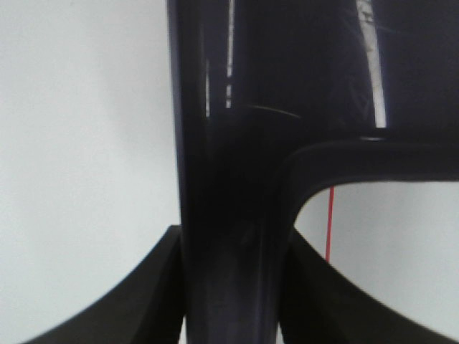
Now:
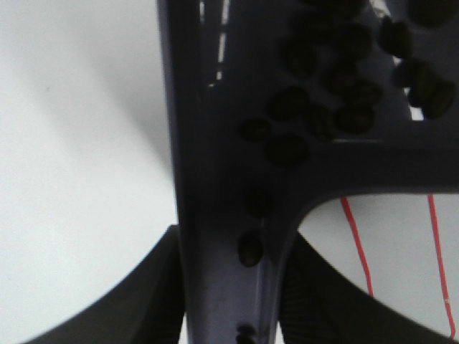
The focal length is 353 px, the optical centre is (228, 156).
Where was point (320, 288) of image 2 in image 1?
on the gripper
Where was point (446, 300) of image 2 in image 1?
hidden
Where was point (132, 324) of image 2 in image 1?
on the gripper
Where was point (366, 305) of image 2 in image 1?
on the gripper
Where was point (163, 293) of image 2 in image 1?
on the gripper
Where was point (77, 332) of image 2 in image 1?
on the gripper
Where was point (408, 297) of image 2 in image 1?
hidden
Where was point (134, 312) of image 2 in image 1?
on the gripper
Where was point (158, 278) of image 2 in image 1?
on the gripper
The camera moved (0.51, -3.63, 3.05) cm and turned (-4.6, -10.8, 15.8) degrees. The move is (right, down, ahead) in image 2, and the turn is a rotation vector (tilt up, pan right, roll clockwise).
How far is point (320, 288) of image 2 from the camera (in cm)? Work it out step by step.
Match in image 1: it moves with the camera, so can't triangulate
Depth ≈ 7.9 cm
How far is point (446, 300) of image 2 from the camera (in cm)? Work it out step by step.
Match in image 1: hidden, so can't triangulate
Depth ≈ 16.0 cm
